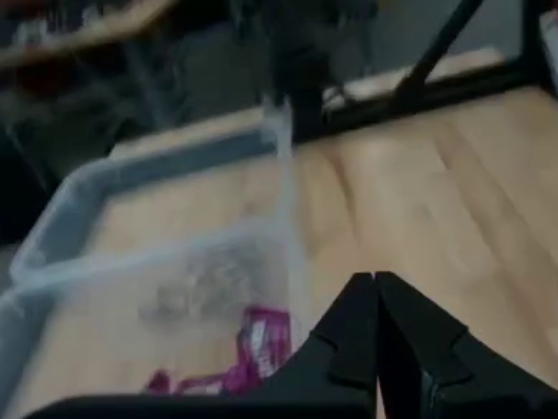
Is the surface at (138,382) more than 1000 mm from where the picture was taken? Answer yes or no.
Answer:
No
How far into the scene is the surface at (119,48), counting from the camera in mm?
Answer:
Roughly 2783 mm
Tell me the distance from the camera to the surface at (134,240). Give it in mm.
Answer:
Roughly 674 mm
